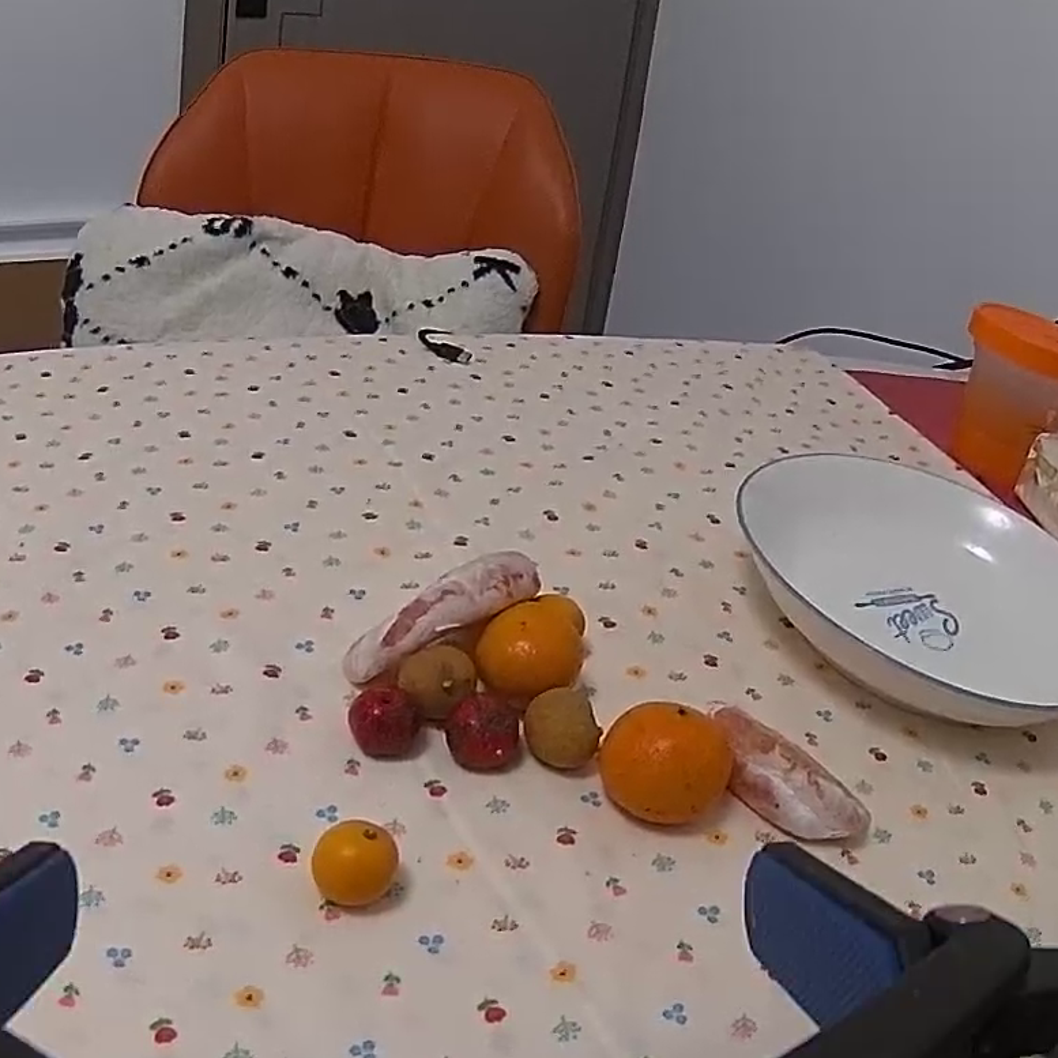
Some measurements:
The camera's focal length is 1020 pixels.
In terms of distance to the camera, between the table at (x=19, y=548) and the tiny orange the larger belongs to the table.
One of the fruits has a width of 0.040 m.
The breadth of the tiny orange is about 0.027 m.
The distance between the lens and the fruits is 0.356 m.
